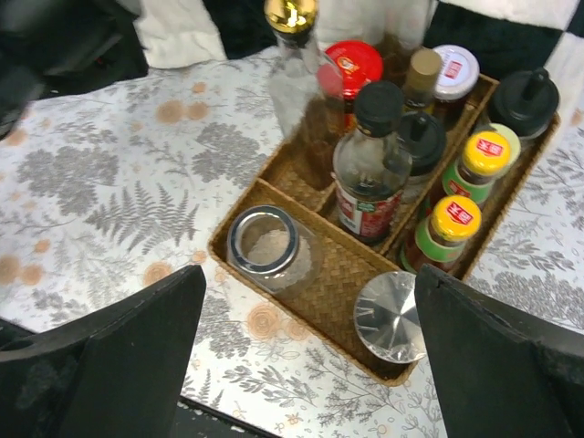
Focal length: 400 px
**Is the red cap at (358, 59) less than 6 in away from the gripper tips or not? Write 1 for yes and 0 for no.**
0

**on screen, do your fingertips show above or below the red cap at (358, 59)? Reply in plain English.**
The fingertips appear below the red cap at (358, 59) in the photo.

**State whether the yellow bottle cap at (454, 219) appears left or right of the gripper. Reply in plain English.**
For alignment with the yellow bottle cap at (454, 219), the direction of travel is right.

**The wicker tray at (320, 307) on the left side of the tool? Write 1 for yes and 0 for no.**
0

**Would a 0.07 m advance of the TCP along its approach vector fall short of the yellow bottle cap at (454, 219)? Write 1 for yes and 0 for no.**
1

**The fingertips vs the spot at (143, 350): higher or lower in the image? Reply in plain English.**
The fingertips are higher in the image.

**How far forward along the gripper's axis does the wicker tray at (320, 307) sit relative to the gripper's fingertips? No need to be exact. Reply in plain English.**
Moving straight along its axis, the tool tip reaches the level of the wicker tray at (320, 307) after 14 cm.

